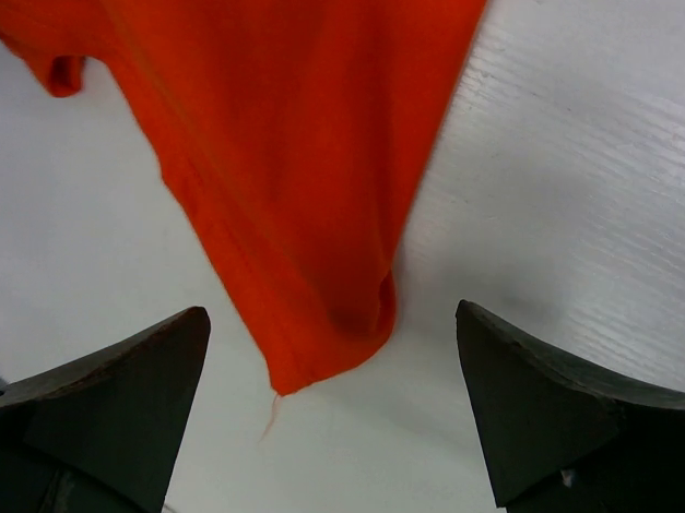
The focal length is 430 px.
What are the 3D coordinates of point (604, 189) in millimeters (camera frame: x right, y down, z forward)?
(87, -22, 141)

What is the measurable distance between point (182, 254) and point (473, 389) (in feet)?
0.522

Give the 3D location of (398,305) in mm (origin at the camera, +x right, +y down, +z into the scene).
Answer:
(24, 21, 183)

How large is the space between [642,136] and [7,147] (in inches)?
12.44

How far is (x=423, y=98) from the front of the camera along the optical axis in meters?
0.150

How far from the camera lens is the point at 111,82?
208 mm

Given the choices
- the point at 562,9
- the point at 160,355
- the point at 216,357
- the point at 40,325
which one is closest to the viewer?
the point at 160,355

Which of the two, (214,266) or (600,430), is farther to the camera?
(214,266)

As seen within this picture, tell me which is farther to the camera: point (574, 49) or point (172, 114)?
point (172, 114)

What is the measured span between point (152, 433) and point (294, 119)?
0.107 meters

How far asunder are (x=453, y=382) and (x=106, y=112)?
0.211 meters

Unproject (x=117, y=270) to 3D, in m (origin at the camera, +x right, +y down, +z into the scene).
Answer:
(-0.129, 0.008, 0.246)

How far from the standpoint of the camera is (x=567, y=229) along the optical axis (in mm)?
149

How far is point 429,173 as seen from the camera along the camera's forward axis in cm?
16.2

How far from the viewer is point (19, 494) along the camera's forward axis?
2.59 inches

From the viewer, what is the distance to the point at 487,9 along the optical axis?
139mm

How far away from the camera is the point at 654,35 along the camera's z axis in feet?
0.409

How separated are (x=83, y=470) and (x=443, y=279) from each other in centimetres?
13.1

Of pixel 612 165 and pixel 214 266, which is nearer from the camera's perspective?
pixel 612 165

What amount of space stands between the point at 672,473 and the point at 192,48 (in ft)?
0.488

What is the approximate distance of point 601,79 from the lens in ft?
0.435

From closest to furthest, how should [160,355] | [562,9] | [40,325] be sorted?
[160,355] → [562,9] → [40,325]

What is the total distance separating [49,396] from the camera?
74 mm
